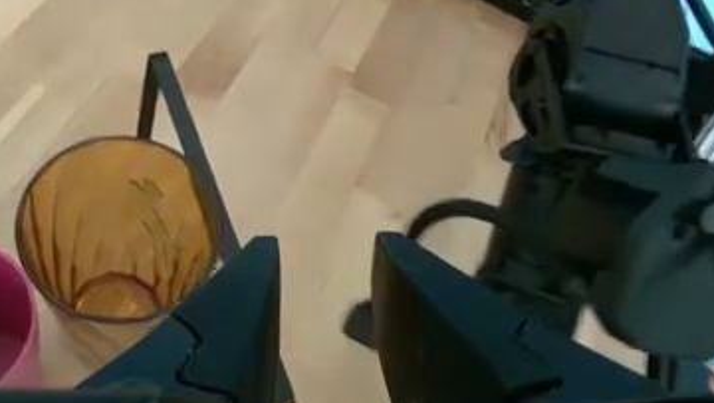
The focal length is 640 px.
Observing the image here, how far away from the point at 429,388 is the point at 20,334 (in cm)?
33.5

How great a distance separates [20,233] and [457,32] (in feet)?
1.817

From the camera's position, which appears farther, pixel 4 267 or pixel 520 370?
pixel 4 267

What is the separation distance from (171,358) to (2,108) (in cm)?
50.1

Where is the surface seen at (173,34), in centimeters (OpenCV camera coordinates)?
(-17.1, -15.6, 57.4)

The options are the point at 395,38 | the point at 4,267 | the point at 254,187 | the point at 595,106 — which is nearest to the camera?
the point at 4,267

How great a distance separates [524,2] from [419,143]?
0.804 feet

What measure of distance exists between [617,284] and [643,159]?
0.064 metres

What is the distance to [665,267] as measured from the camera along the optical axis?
0.287 m

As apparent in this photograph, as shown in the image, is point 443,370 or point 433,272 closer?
point 443,370

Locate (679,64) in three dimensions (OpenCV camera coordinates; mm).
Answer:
(154, -67, 334)

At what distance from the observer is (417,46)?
0.679 meters

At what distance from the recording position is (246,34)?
1.989 feet

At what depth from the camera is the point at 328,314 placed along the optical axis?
50.2 cm

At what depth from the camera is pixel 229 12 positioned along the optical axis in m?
0.610

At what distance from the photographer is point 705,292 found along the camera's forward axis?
29.0 cm

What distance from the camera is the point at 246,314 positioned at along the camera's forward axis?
0.246 ft

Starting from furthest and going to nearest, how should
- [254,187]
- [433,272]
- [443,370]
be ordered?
1. [254,187]
2. [433,272]
3. [443,370]

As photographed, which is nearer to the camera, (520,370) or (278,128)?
(520,370)

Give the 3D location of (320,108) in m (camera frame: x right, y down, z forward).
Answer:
(-0.035, -0.087, 0.595)

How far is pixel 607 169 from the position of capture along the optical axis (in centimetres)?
31.7

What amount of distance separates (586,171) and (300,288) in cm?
24.7

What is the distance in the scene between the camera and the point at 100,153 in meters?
0.283
